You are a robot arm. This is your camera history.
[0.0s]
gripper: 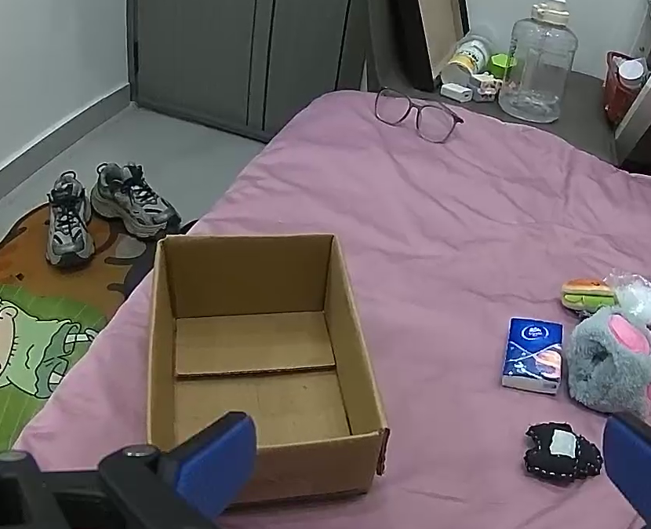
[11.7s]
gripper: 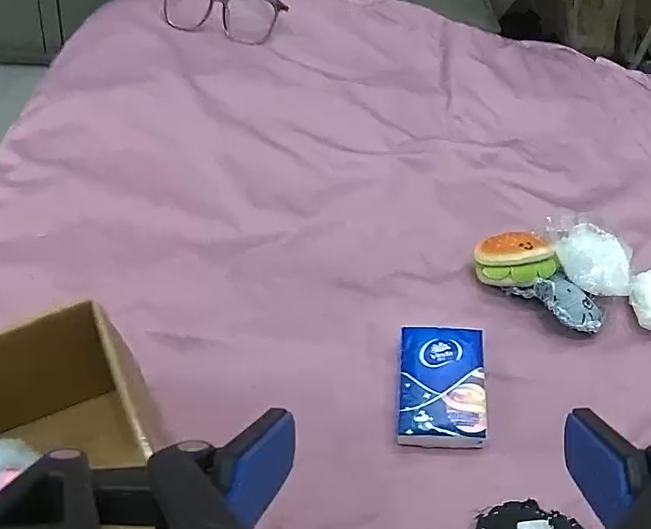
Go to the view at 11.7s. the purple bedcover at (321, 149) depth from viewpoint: 0.479 meters.
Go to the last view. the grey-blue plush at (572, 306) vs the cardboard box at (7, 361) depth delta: 0.108 meters.
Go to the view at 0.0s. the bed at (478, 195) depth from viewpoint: 0.723 meters.
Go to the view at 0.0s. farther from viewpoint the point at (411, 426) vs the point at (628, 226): The point at (628, 226).
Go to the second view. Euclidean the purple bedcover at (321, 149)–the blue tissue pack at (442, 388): 0.233 meters.
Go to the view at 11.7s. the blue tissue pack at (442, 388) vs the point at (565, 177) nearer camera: The blue tissue pack at (442, 388).
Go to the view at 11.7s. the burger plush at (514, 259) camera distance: 0.379 meters.
